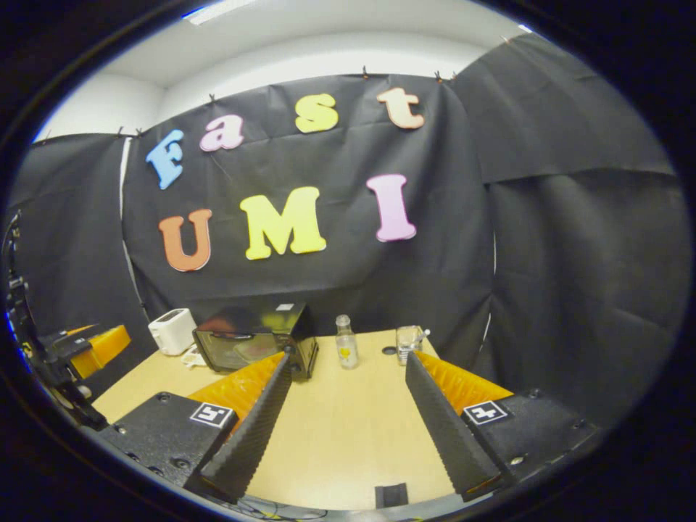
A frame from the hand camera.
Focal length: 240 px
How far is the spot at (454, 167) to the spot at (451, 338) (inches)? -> Approx. 36.5 inches
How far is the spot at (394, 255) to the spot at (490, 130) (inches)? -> Approx. 32.0 inches
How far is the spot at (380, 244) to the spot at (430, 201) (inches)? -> Approx. 12.2 inches
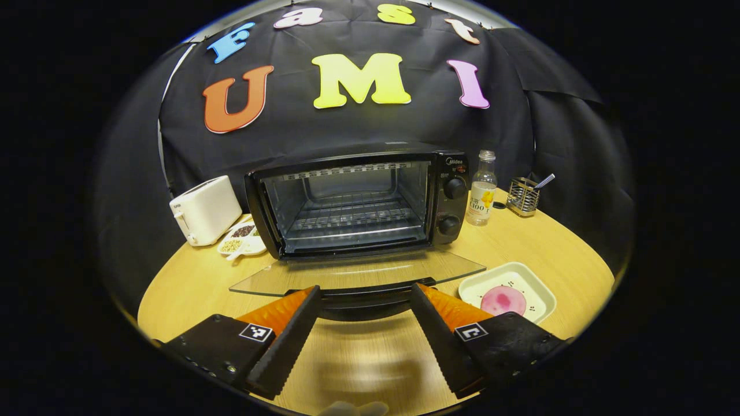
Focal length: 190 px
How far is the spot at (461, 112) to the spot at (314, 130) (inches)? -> Approx. 21.4 inches
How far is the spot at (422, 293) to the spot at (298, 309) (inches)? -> Approx. 3.6 inches
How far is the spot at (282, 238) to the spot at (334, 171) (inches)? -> Approx. 6.3 inches
